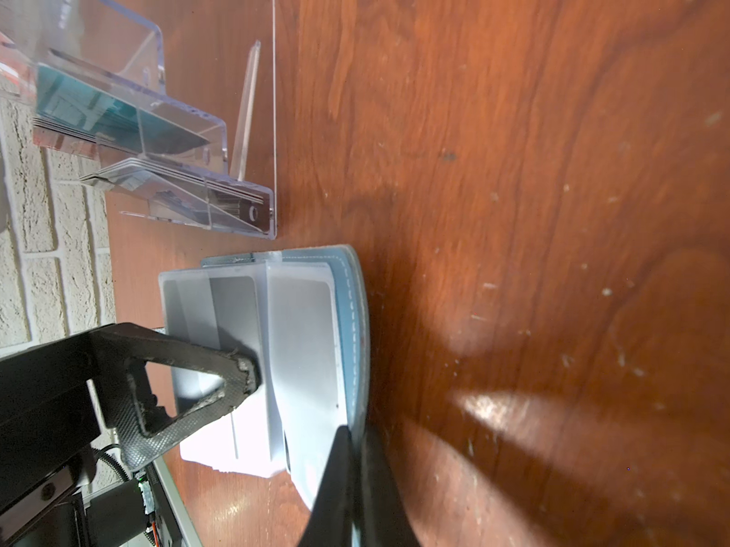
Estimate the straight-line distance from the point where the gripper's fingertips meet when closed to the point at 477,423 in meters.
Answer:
0.037

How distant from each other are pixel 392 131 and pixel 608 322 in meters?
0.075

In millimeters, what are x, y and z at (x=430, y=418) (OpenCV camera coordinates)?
(21, 44, 101)

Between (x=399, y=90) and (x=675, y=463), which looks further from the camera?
(x=399, y=90)

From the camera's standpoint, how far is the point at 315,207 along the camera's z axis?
128 millimetres

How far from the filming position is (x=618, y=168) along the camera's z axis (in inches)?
2.47

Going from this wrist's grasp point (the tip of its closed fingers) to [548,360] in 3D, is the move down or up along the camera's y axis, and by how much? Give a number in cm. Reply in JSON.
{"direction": "up", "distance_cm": 2.9}

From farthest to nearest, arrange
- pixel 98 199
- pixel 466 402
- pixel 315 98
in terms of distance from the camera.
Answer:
pixel 98 199 > pixel 315 98 > pixel 466 402

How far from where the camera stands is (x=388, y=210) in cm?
10.3

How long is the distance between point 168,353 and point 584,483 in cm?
15.7

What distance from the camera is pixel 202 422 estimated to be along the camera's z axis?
5.65 inches

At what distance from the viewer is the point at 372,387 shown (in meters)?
0.117

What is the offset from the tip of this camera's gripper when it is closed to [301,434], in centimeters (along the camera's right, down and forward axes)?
(-2.2, 1.3, 3.1)

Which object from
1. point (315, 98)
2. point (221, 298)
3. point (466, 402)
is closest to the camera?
point (466, 402)

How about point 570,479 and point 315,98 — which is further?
point 315,98

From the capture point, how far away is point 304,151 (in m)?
0.128

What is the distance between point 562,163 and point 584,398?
0.163ft

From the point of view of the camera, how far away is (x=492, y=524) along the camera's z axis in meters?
0.091

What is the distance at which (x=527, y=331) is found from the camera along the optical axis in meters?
0.078

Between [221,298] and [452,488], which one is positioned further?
[221,298]

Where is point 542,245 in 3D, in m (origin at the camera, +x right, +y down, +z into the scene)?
(0.042, -0.006, 0.073)

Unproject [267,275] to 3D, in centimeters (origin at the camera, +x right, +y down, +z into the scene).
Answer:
(-4.3, 0.0, 13.3)

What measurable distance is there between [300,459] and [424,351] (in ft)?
0.244

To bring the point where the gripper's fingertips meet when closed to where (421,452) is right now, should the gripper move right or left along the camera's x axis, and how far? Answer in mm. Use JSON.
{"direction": "right", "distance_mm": 23}

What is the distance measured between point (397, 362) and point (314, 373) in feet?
0.100

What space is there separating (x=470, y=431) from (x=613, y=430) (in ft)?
0.114

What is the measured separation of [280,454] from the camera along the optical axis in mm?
149
